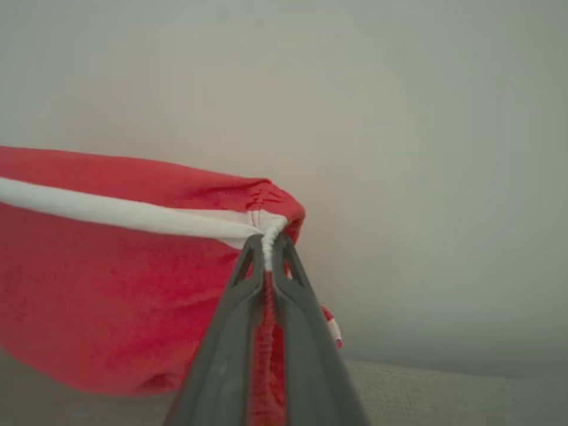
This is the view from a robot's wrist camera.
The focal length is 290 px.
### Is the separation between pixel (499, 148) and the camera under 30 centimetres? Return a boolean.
true

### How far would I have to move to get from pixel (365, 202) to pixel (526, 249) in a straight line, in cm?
14.7 centimetres

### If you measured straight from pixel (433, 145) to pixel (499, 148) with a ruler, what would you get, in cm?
4.7 centimetres

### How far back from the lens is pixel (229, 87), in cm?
23.0 centimetres

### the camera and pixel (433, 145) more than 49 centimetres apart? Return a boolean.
false

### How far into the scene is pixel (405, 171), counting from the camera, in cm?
23.8 centimetres

